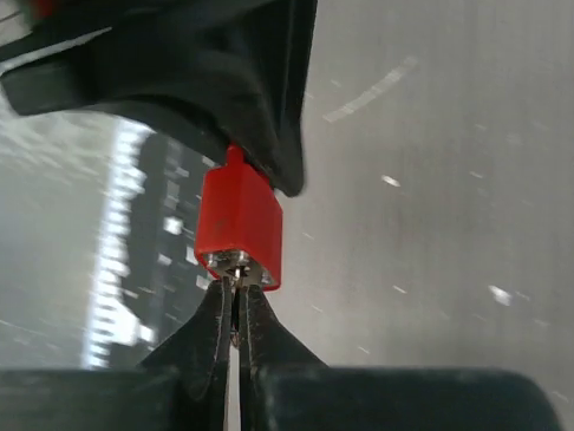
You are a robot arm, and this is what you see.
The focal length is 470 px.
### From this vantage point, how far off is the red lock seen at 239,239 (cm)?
Depth: 13.2 cm.

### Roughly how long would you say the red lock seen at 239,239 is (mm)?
About 42 mm, I think.

